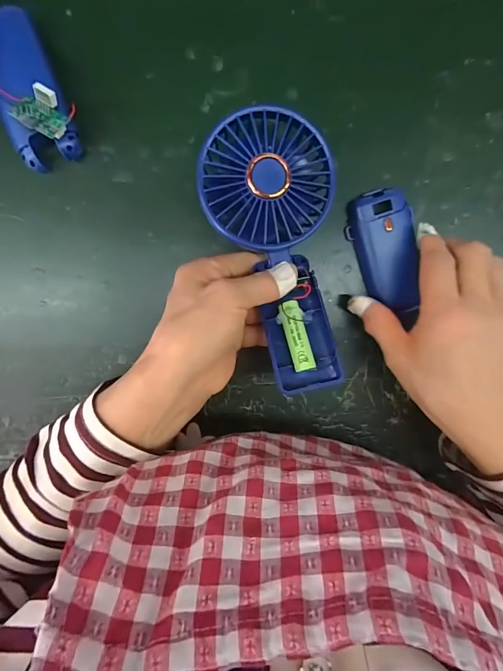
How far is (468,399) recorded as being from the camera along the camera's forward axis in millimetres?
224

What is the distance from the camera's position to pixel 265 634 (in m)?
0.141

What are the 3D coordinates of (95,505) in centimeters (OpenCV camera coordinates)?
(-7.5, 8.2, 17.6)

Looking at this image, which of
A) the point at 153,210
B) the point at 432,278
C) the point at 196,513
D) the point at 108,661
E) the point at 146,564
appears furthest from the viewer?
the point at 153,210

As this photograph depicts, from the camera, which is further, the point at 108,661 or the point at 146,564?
the point at 146,564

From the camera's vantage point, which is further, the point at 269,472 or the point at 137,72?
the point at 137,72

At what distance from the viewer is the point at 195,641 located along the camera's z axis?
0.140m

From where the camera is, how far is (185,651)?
13.7 cm

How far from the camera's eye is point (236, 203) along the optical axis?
233 millimetres

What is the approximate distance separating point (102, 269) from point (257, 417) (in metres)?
0.167

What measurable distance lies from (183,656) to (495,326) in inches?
9.26

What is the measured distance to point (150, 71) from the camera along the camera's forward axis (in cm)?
25.8

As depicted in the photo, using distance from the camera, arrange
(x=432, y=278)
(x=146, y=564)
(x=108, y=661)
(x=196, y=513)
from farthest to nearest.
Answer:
(x=432, y=278) > (x=196, y=513) > (x=146, y=564) > (x=108, y=661)

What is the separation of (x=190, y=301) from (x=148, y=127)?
14.2cm

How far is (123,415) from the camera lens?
0.688 feet

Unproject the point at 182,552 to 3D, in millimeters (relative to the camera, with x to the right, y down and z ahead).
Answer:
(-32, 100, 168)

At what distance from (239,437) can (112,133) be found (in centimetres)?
23.2

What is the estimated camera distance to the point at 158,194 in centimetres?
27.1

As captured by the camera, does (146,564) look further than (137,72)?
No

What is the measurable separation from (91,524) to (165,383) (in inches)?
2.93

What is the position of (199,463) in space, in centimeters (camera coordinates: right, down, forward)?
(-2.9, 7.3, 20.7)

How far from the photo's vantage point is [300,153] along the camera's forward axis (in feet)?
0.768

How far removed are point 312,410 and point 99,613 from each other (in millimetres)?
201
